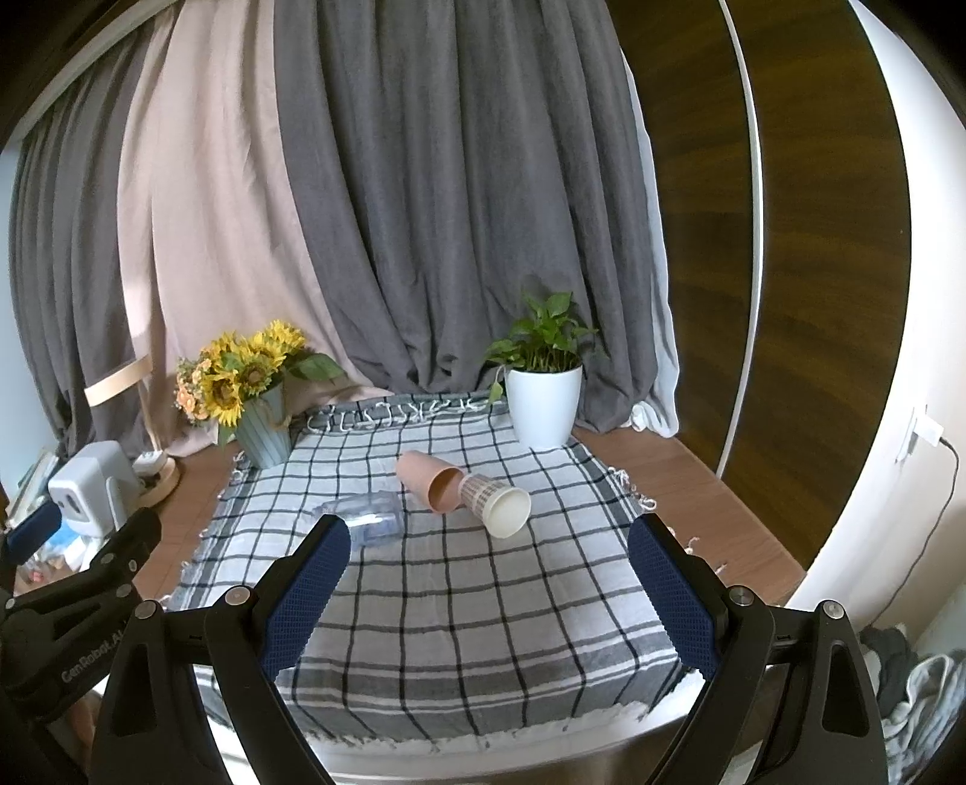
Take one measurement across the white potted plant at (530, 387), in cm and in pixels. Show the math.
Actual size: about 27.1 cm
Edge pixels: (518, 439), (553, 294)
Size in pixels = sqrt((553 - 518)^2 + (439 - 294)^2) = 149 px
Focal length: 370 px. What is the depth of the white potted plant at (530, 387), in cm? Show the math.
Depth = focal length * actual size / size in pixels = 370 * 27.1 / 149 = 67.3 cm
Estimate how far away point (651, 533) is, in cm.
9.5
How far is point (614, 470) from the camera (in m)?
0.597
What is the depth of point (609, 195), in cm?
53.4
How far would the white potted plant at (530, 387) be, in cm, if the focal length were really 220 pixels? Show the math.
Depth = focal length * actual size / size in pixels = 220 * 27.1 / 149 = 40.0 cm
